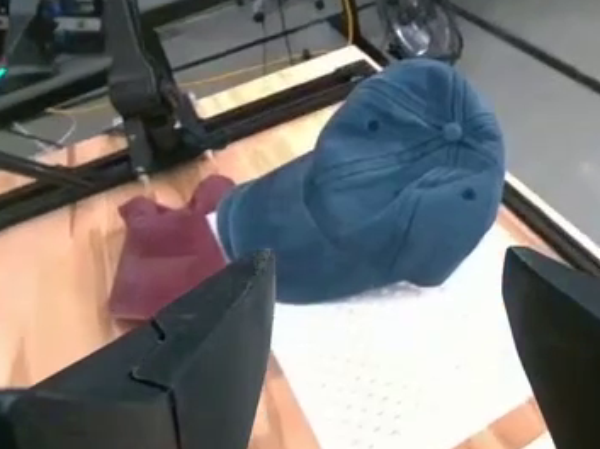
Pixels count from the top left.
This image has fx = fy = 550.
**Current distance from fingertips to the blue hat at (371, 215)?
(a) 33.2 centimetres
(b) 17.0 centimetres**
a

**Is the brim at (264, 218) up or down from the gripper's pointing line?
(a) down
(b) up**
a

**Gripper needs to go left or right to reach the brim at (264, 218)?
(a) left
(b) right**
a

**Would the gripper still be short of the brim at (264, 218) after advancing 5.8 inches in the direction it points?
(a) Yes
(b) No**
a

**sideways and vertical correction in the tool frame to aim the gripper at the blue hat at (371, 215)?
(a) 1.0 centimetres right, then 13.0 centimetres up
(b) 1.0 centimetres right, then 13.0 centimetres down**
b

